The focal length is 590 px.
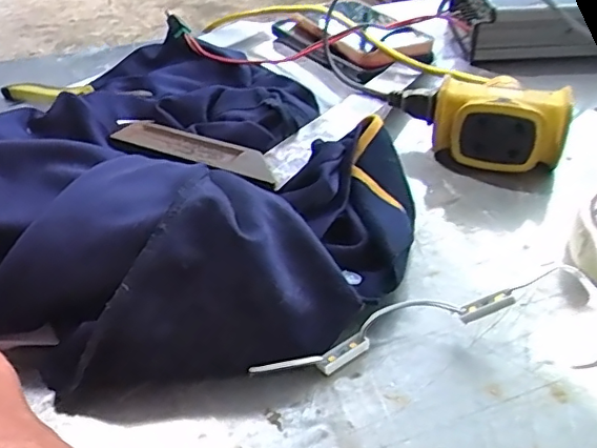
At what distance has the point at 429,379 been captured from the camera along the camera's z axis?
10.03 inches

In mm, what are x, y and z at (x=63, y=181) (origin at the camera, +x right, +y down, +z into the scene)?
(-118, -21, 297)

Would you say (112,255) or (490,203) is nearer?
(112,255)

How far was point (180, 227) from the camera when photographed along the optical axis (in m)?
0.249

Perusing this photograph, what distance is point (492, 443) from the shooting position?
0.229 m

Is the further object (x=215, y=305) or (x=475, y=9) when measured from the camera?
(x=475, y=9)

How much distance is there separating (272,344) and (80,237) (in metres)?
0.096

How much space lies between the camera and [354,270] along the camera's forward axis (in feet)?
0.941

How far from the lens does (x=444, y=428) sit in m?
0.235

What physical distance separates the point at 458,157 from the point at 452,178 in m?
0.016

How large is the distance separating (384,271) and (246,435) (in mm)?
101

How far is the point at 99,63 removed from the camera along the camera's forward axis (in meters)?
0.571

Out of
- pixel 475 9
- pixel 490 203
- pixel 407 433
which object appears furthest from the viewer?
pixel 475 9

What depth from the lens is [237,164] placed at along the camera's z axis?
0.319 metres

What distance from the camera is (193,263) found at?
24.5 centimetres

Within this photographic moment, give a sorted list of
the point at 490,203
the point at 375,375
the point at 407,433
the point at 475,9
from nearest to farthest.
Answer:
the point at 407,433, the point at 375,375, the point at 490,203, the point at 475,9

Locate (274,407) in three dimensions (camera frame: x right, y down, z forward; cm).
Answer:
(-1.0, 7.7, 24.6)

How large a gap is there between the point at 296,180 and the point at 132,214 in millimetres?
86

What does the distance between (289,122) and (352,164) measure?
5.4 cm

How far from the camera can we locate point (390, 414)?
9.51 inches

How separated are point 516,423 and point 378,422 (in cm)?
5.5

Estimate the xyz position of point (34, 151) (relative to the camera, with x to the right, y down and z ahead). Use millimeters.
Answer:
(-138, -37, 307)

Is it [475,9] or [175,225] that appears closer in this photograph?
[175,225]
